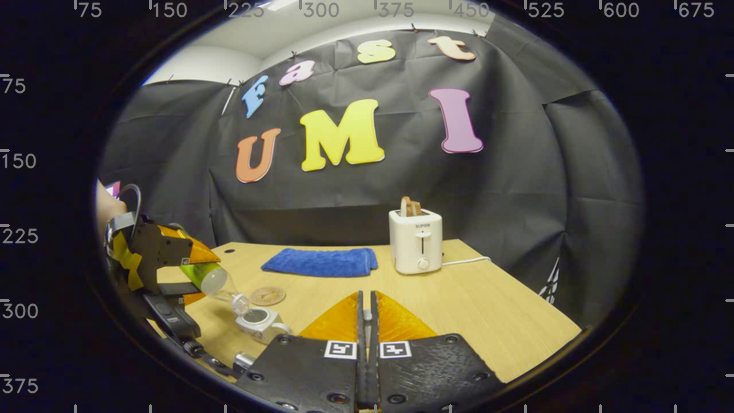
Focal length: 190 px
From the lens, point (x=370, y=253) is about 58.6 cm away.
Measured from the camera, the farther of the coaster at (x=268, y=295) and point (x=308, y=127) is point (x=308, y=127).
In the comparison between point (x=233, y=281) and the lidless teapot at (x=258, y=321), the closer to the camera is the lidless teapot at (x=258, y=321).
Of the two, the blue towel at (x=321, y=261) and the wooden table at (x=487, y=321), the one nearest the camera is the wooden table.
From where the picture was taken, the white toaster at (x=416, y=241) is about 41.4 cm away.
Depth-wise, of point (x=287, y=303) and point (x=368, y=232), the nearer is point (x=287, y=303).
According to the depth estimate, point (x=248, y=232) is 80.7 cm from the camera.
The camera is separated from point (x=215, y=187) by 82.9 cm.
